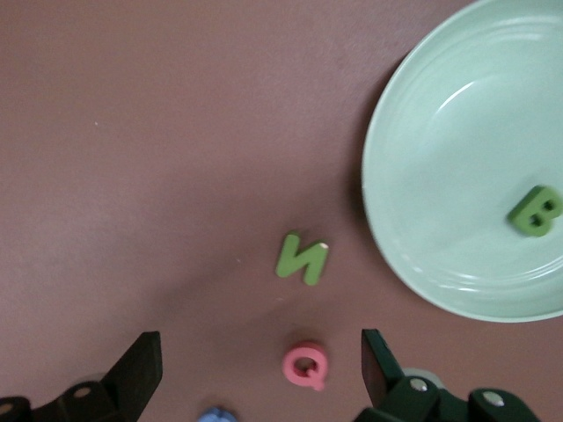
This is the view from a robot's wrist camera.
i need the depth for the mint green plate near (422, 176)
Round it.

That's 22 cm.

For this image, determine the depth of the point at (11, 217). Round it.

Close to 24 cm.

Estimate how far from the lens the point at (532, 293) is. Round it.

Looks like 23 cm.

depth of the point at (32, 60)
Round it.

Its depth is about 22 cm.

